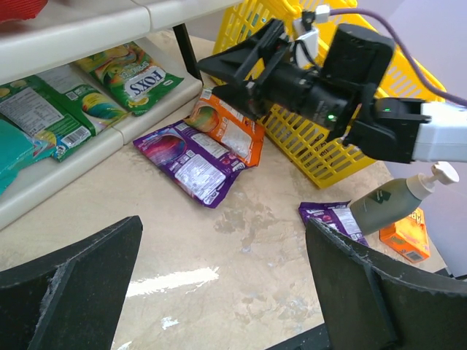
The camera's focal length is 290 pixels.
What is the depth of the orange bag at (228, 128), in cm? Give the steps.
True size ≈ 15.8 cm
Opposite edges: (194, 105), (260, 150)
Apparent size = sqrt((260 - 194)^2 + (150 - 105)^2) = 80 px
Distance = focal length * true size / apparent size = 290 * 15.8 / 80 = 57.3 cm
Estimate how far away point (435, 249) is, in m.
0.718
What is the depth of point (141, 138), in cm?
45.7
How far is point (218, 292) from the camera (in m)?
0.402
